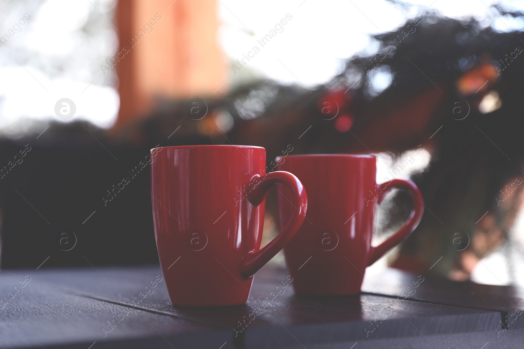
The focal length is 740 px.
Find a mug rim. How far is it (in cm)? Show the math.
Location: (208, 146)
Edges: (151, 148), (263, 147)
Apparent size = √((263 − 151)² + (148 − 147)²) = 112 px
Actual size ≈ 7.8 cm
Depth = focal length × actual size / apparent size = 740 × 7.8 / 112 = 51.5 cm
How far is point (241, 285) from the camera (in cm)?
51.9
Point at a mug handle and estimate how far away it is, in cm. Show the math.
Location: (289, 228)
Edges: (251, 275), (288, 172)
Apparent size = √((288 − 251)² + (275 − 172)²) = 109 px
Actual size ≈ 7.6 cm
Depth = focal length × actual size / apparent size = 740 × 7.6 / 109 = 51.6 cm
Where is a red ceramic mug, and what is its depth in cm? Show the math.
Location: (215, 219)
Edges: (206, 305), (223, 145)
Apparent size = √((223 − 206)² + (305 − 145)²) = 161 px
Actual size ≈ 11.2 cm
Depth = focal length × actual size / apparent size = 740 × 11.2 / 161 = 51.5 cm
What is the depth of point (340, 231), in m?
0.572
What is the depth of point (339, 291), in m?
0.571
